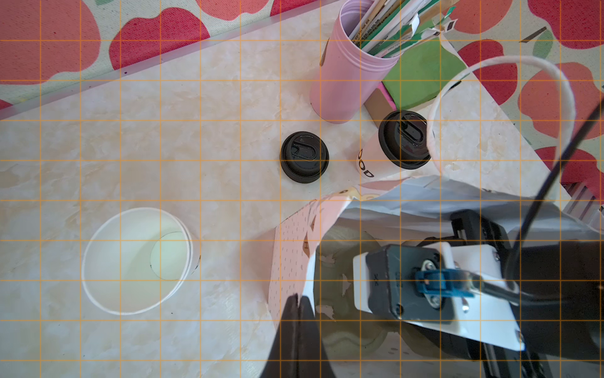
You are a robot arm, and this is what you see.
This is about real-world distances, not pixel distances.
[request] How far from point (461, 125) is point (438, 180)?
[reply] I get 20.1 in.
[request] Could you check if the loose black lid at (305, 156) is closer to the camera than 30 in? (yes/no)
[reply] yes
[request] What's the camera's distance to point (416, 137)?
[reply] Depth: 12.2 in.
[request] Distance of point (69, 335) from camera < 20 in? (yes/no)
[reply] yes
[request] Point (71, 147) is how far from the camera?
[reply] Approximately 12.6 in.
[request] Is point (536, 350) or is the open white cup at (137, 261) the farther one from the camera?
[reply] That would be the open white cup at (137, 261).
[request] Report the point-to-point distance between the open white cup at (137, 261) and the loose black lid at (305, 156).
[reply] My estimate is 10.7 in.
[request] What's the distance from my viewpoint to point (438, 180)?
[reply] 5.0 in from the camera.
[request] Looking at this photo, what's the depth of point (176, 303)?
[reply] I'd say 11.8 in.
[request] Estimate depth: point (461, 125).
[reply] Estimated at 20.1 in.
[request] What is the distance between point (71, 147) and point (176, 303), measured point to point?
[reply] ~10.7 in
